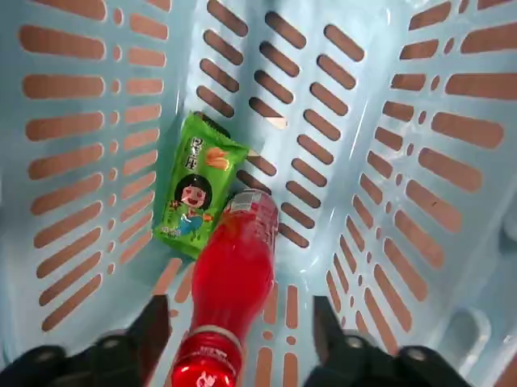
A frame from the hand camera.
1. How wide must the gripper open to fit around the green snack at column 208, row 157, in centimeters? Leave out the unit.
5
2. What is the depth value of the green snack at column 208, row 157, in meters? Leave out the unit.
0.26
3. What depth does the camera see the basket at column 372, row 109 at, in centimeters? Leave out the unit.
26
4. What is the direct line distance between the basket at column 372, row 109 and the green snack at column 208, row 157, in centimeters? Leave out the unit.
14
